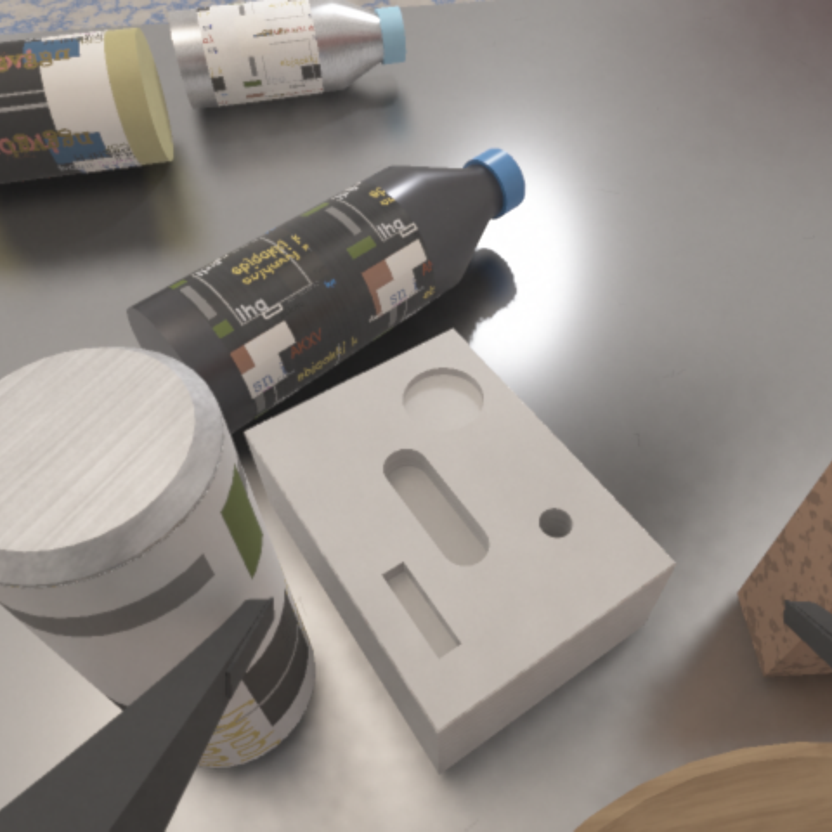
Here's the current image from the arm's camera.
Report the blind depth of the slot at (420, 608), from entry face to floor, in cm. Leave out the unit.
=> 0.6
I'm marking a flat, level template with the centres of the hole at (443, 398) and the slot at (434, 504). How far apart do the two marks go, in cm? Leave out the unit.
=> 4.2
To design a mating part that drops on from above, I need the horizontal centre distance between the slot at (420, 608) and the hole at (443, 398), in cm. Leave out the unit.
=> 7.5
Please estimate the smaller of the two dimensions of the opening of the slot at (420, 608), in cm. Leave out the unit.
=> 0.7
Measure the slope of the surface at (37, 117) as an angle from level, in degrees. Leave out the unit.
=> 67
